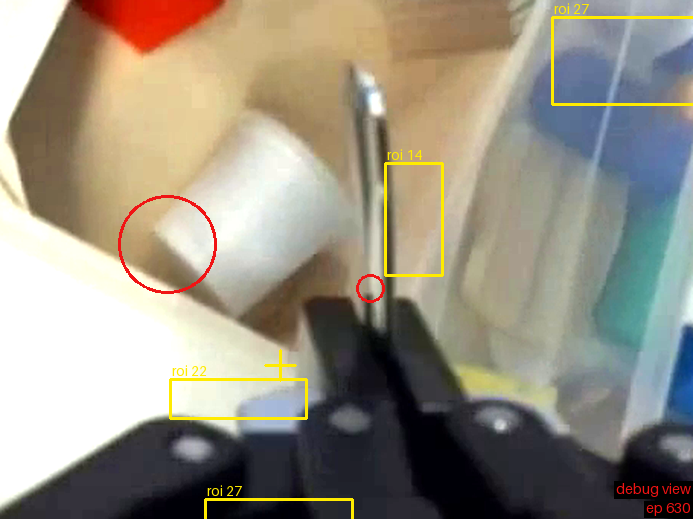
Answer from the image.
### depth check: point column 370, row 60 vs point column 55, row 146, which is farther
point column 370, row 60

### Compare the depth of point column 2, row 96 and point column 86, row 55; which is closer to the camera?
point column 2, row 96

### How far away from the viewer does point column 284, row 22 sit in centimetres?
35.5

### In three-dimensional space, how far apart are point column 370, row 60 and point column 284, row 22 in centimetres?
3.5

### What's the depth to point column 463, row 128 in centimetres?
33.1

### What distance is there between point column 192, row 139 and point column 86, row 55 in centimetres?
4.3

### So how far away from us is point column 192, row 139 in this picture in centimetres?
34.0

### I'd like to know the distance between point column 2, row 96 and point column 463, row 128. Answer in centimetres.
13.9

